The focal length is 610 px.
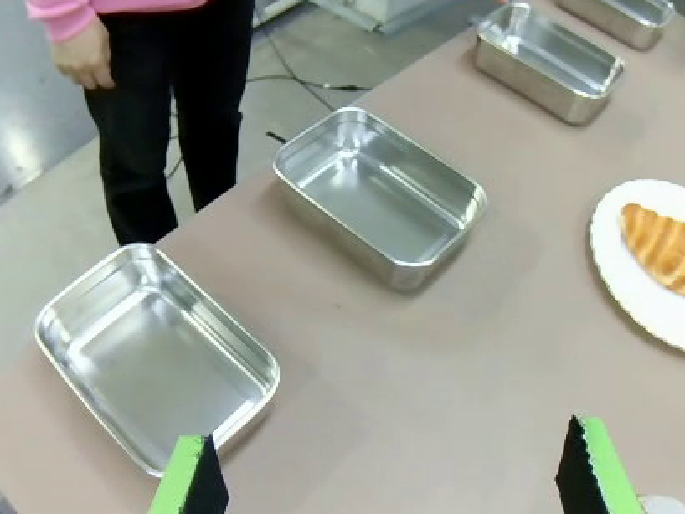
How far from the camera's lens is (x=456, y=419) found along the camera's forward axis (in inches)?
19.02

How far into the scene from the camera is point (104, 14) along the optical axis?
800 mm

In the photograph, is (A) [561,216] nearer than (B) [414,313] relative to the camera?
No

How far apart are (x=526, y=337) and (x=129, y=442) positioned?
0.35 meters

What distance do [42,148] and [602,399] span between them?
190.8cm

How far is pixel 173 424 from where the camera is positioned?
461 mm

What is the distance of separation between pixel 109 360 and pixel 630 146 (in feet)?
2.10

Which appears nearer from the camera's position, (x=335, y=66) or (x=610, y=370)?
(x=610, y=370)

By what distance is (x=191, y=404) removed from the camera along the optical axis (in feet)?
1.55

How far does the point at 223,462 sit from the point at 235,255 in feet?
0.65

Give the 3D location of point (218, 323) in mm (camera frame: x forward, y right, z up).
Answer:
(478, -99, -53)

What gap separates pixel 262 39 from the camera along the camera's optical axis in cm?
221.7

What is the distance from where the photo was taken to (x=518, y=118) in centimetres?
70.5

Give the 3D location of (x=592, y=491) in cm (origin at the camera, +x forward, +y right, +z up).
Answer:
(11.0, 5.1, -4.7)

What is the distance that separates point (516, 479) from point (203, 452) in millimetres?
395

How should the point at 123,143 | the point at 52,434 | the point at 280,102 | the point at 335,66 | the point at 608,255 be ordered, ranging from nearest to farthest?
1. the point at 52,434
2. the point at 608,255
3. the point at 123,143
4. the point at 280,102
5. the point at 335,66

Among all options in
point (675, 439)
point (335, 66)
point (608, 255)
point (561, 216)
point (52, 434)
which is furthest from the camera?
point (335, 66)

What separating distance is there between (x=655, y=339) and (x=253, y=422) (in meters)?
0.39

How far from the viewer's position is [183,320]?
1.685ft

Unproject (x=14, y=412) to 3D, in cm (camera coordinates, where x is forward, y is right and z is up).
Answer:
(45.3, -27.9, -13.0)

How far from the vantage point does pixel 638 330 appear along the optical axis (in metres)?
0.54

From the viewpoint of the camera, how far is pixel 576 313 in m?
0.55

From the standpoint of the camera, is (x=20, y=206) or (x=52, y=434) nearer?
(x=52, y=434)
